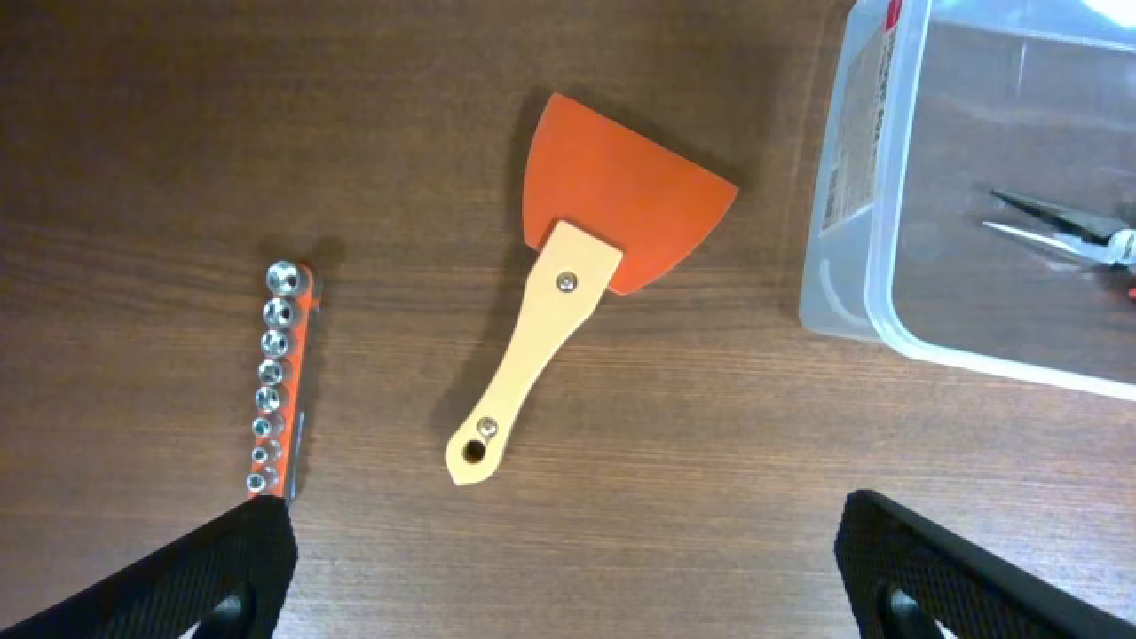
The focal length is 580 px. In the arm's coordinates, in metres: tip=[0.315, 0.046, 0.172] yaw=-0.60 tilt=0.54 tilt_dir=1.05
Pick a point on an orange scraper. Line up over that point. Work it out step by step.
Orange scraper: pixel (625, 205)
Where the gripper would land: (586, 421)
Error right in the image ≈ 0.017 m
Error up in the image ≈ 0.100 m
Image right, in the arm's axes = (cos(yaw), sin(yaw)) = (cos(-0.60), sin(-0.60)) = (0.825, -0.565)
Image up, in the arm's axes = (-sin(yaw), cos(yaw)) = (0.565, 0.825)
Move = error right · image right + error up · image up = 0.017 · (0.825, -0.565) + 0.100 · (0.565, 0.825) = (0.071, 0.073) m
Goal = tip + move = (0.315, 0.046) + (0.071, 0.073) = (0.386, 0.119) m
Length of the move = √(0.071² + 0.073²) = 0.102 m
Already lined up (within 0.02 m)? 0.102 ≥ 0.02, so no
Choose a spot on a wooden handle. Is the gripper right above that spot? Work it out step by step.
Wooden handle: pixel (577, 260)
Where the gripper would land: (586, 421)
Error right in the image ≈ -0.004 m
Error up in the image ≈ 0.073 m
Image right, in the arm's axes = (cos(yaw), sin(yaw)) = (cos(-0.60), sin(-0.60)) = (0.825, -0.565)
Image up, in the arm's axes = (-sin(yaw), cos(yaw)) = (0.565, 0.825)
Move = error right · image right + error up · image up = -0.004 · (0.825, -0.565) + 0.073 · (0.565, 0.825) = (0.038, 0.062) m
Goal = tip + move = (0.315, 0.046) + (0.038, 0.062) = (0.353, 0.108) m
Length of the move = √(0.038² + 0.062²) = 0.073 m
Lined up (within 0.02 m)? 0.073 ≥ 0.02, so no
